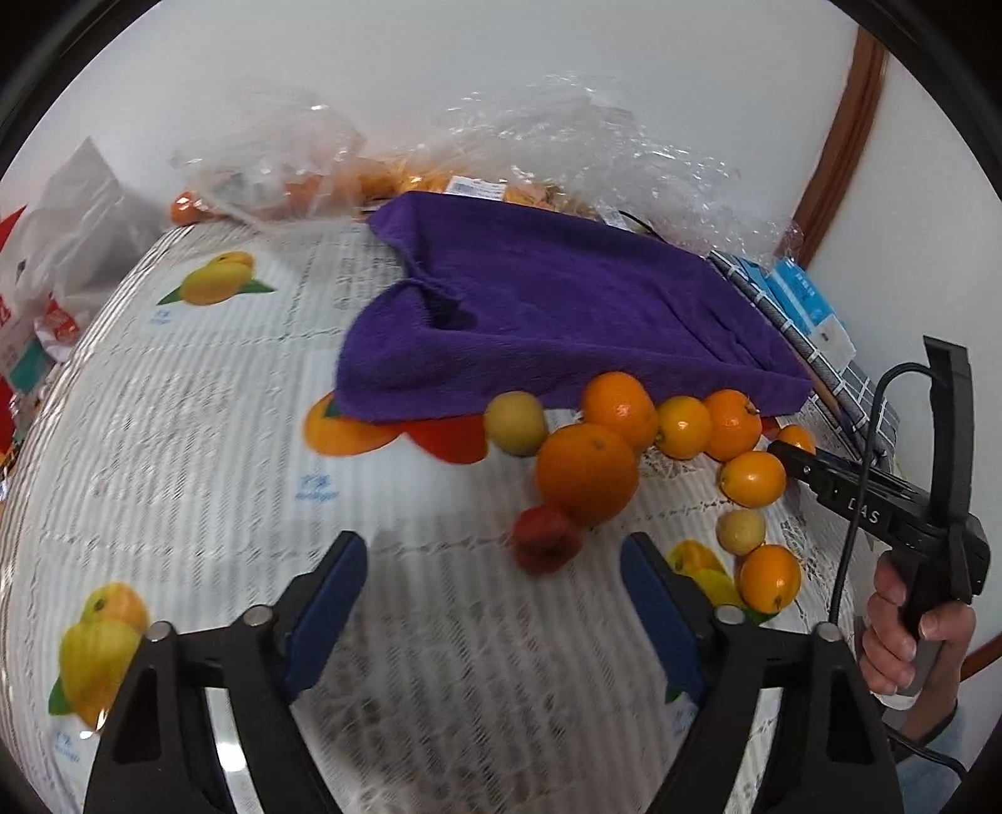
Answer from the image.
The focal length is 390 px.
Direction in the image for moving the small red fruit @ (x=548, y=541) to the small orange @ (x=617, y=402)? Answer up or down. Up
How do I get the purple towel @ (x=513, y=298) to the location of the small red fruit @ (x=548, y=541)? Answer in camera directions: left/right, up/down, forward/back. In cm, please. A rough figure will do. Right by 1 centimetre / down by 13 centimetres / back by 12 centimetres
For the yellowish fruit @ (x=516, y=427) to reach the purple towel @ (x=513, y=298), which depth direction relative to the camera is needed: farther or closer? Farther
